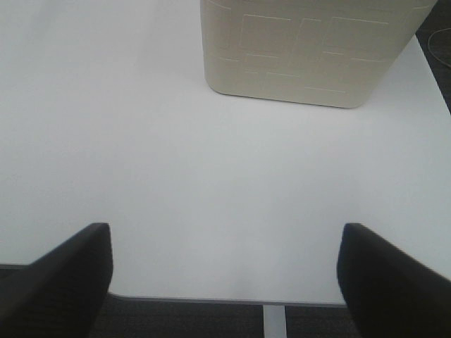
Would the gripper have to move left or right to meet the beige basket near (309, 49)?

right

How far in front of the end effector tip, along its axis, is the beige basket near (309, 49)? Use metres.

around 0.294 metres

